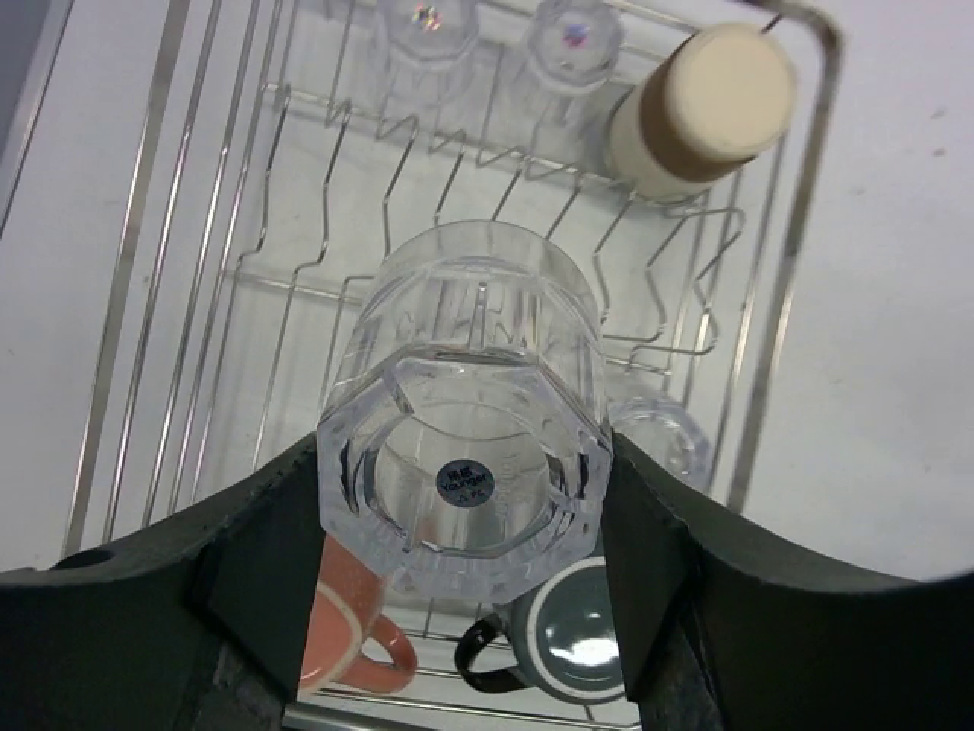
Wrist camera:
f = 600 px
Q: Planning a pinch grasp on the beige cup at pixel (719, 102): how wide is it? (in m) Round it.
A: 0.06
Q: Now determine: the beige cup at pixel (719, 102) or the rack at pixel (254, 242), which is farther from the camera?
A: rack
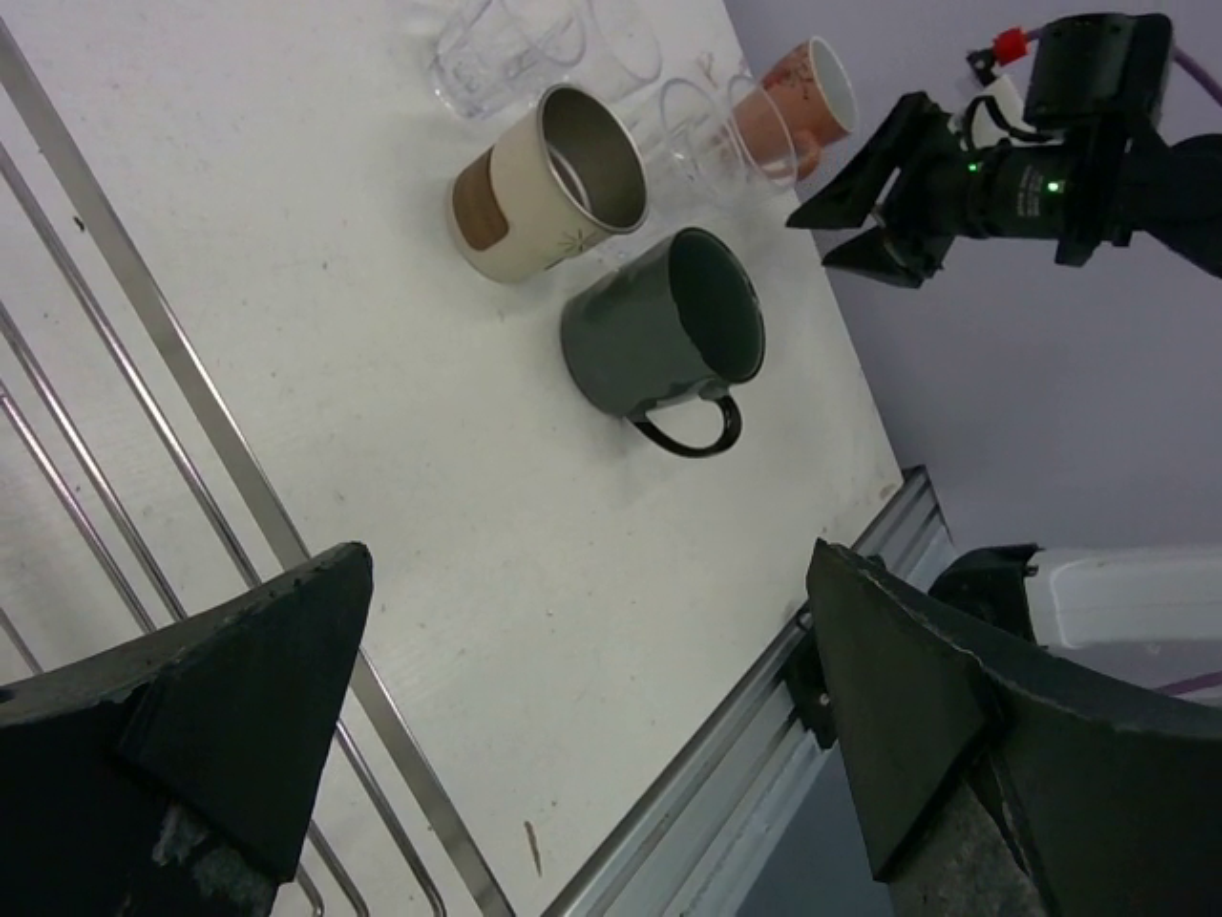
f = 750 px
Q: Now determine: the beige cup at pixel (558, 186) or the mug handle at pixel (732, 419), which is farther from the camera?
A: mug handle
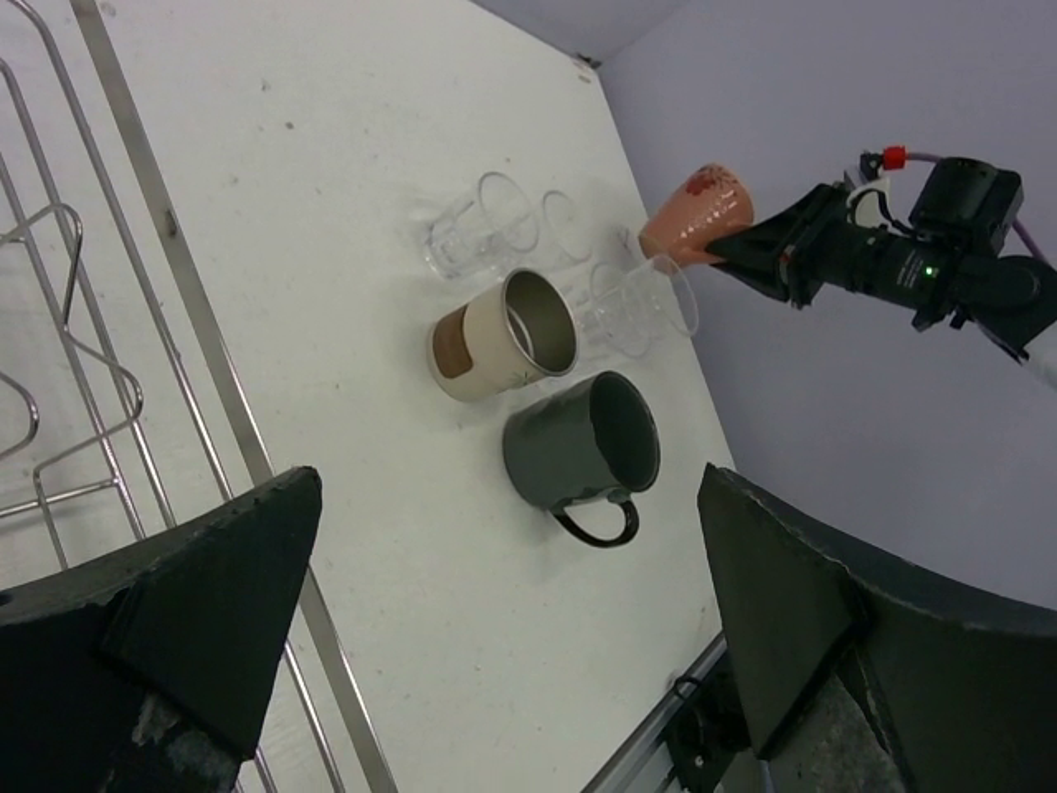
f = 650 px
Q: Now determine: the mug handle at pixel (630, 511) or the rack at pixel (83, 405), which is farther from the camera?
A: mug handle
